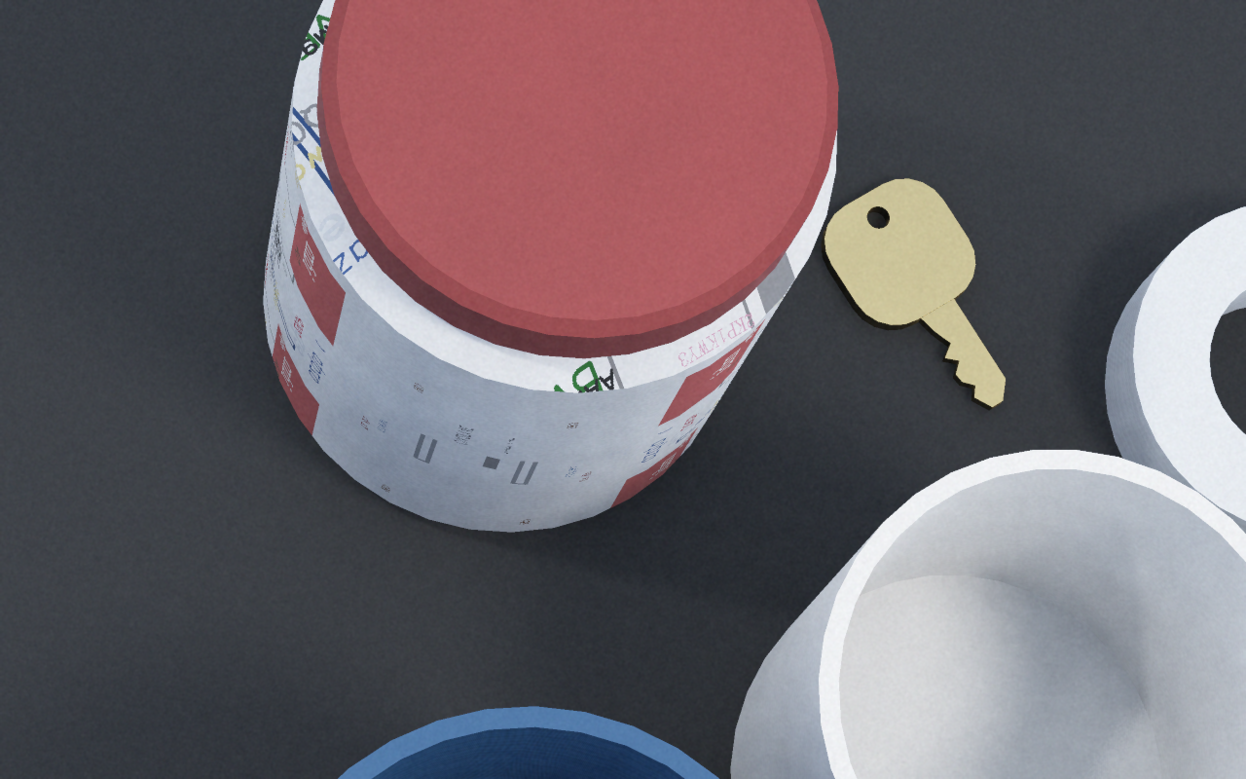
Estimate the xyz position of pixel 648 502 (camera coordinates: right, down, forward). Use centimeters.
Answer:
(0.4, 1.9, 65.7)

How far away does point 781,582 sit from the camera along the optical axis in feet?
2.155

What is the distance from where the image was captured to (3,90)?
2.167 feet

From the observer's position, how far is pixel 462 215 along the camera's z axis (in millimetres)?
542

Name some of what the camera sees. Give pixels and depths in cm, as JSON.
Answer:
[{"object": "key", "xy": [912, 275], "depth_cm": 67.0}]

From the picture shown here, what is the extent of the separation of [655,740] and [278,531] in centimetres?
11.3

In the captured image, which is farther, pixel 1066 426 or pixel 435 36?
pixel 1066 426

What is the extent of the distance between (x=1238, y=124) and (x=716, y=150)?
17.0 cm

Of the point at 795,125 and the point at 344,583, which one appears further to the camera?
the point at 344,583

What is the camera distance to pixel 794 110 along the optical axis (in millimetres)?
553

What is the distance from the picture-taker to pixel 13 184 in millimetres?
656

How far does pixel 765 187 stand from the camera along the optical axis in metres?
0.549

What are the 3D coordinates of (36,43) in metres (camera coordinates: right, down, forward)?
(-0.100, -0.059, 0.663)

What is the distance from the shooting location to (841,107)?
0.680m

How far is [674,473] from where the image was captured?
659 mm

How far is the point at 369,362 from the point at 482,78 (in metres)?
0.055

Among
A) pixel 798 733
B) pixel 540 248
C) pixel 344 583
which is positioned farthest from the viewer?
pixel 344 583

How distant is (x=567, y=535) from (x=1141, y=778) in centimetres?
10.4
